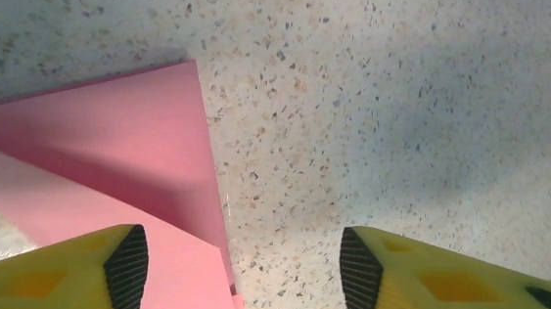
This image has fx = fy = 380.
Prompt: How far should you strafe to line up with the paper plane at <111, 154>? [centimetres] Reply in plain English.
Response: 4.6 centimeters to the left, roughly.

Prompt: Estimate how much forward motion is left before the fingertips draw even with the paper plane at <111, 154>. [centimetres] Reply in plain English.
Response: Roughly 4.1 centimeters ahead of the tips.

